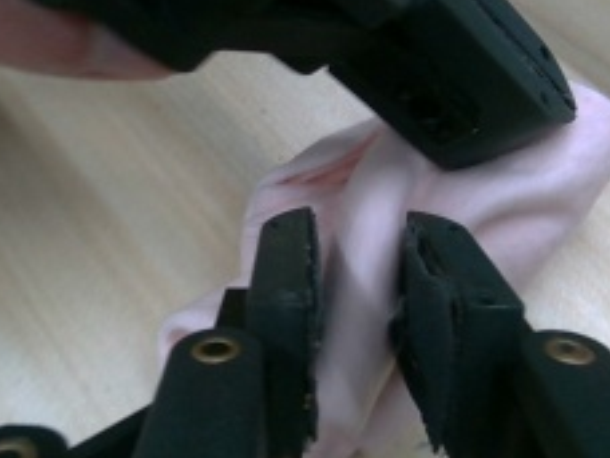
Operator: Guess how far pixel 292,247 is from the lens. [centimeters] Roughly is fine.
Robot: 8
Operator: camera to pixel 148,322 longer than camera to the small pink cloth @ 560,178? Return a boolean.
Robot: True
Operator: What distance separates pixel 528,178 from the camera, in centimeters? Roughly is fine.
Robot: 9
